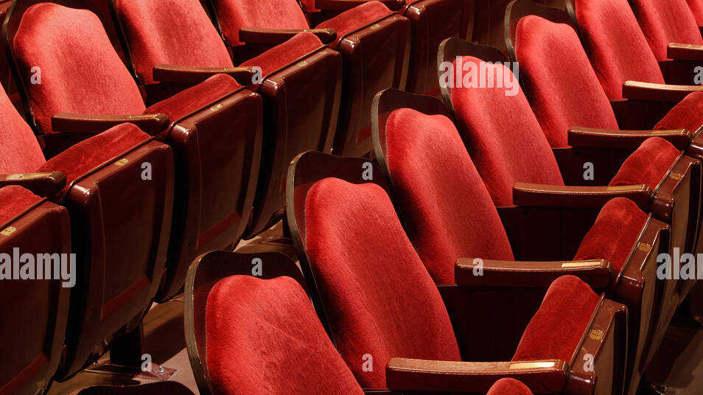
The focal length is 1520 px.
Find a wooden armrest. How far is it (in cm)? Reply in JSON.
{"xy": [472, 374], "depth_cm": 293.7}
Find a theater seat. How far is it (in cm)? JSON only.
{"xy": [420, 315], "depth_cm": 325.3}
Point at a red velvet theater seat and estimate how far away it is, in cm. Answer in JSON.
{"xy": [550, 194], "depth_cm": 377.7}
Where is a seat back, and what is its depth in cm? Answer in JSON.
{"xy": [366, 270], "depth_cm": 311.0}
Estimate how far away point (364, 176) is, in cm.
328.7
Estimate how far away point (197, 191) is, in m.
3.81
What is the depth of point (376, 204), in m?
3.25
